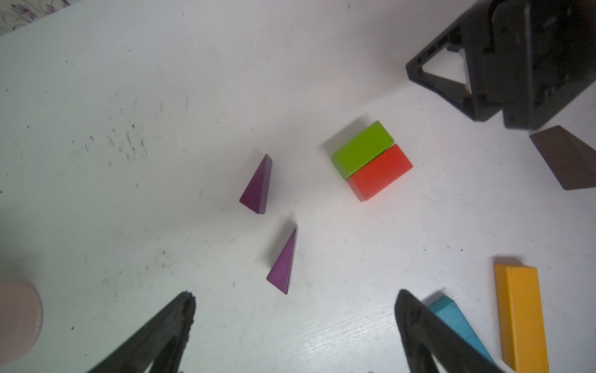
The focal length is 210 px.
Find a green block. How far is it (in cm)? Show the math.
Position in the image: (373, 141)
Edges: (337, 168), (386, 131)
Size in pixels = sqrt((386 - 337)**2 + (168 - 131)**2) = 61 px
Actual size ~ 6.4 cm
Depth = focal length * actual size / size in pixels = 210 * 6.4 / 61 = 22.0 cm
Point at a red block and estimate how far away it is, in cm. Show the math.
Position in the image: (392, 163)
Edges: (354, 191), (404, 154)
Size in pixels = sqrt((404 - 354)**2 + (191 - 154)**2) = 62 px
Actual size ~ 6.3 cm
Depth = focal length * actual size / size in pixels = 210 * 6.3 / 62 = 21.3 cm
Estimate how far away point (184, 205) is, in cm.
26.6
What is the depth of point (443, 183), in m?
0.24
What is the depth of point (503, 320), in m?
0.21
